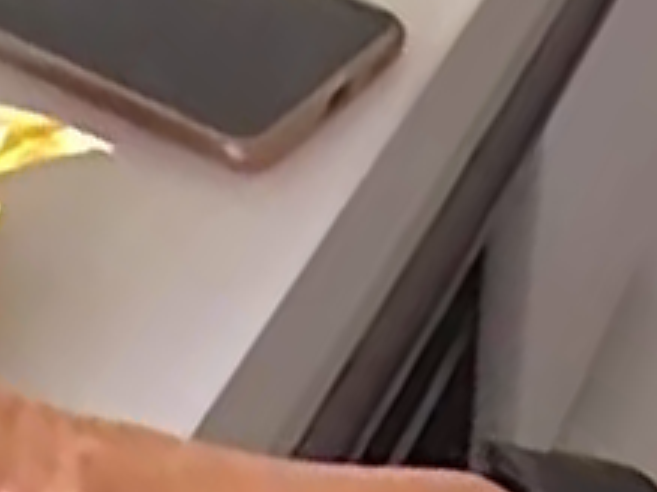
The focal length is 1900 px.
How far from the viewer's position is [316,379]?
1.915 ft

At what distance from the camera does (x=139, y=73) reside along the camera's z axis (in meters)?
0.530

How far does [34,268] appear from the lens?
0.477m

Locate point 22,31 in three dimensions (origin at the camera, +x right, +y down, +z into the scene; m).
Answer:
(-0.084, -0.059, 0.543)

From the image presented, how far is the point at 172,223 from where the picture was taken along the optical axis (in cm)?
49.3

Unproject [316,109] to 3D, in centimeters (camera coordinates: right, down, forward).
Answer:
(-0.3, -3.7, 52.3)

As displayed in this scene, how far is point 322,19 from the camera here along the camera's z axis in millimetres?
544

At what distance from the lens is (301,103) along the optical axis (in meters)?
0.521

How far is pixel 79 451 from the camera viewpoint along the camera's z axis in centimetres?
26.8

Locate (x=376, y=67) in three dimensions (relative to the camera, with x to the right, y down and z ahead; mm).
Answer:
(14, -50, 541)

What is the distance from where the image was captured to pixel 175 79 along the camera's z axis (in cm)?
52.6

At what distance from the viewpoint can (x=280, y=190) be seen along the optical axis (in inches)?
19.95
